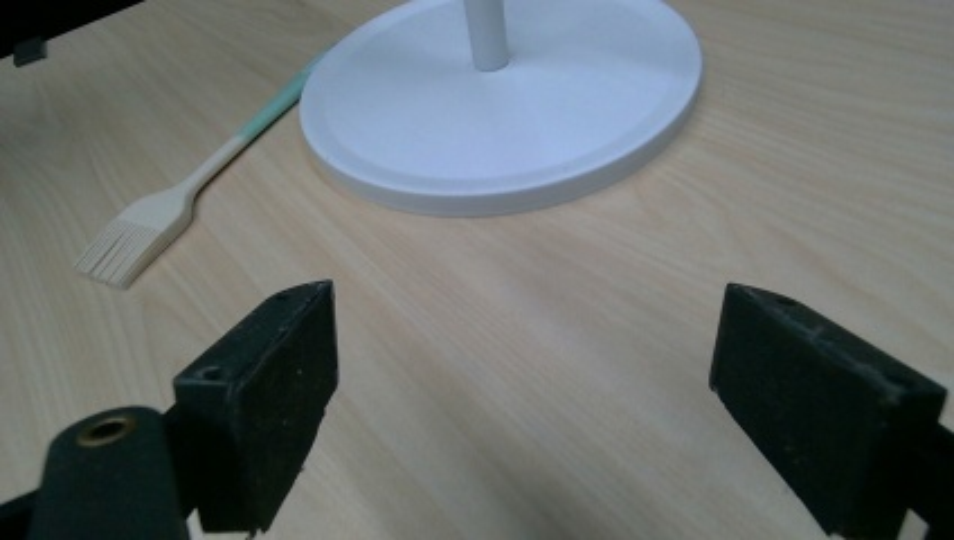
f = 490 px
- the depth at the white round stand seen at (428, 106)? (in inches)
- 9.6 inches.
